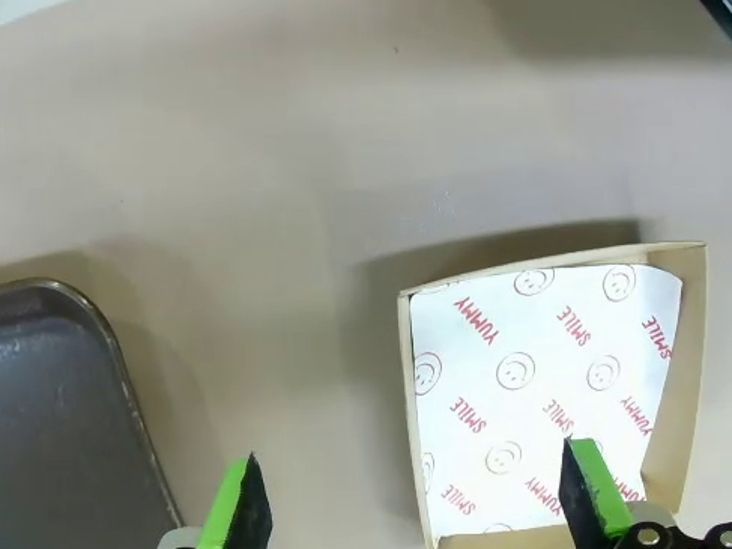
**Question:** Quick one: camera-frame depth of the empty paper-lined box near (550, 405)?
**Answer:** 0.230 m.

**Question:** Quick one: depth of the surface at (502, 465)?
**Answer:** 0.234 m.

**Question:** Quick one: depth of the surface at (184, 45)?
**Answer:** 0.184 m.

